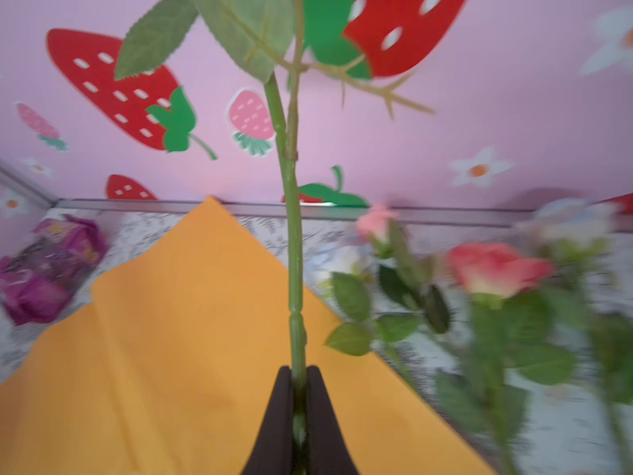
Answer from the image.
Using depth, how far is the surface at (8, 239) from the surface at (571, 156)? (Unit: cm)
around 103.7 centimeters
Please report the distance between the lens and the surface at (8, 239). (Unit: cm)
around 58.0 centimeters
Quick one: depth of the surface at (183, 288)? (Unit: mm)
around 403 millimeters
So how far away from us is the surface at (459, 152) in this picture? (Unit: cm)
around 32.0 centimeters
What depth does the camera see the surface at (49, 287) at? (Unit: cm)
around 41.1 centimeters
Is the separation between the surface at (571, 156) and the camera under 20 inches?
yes
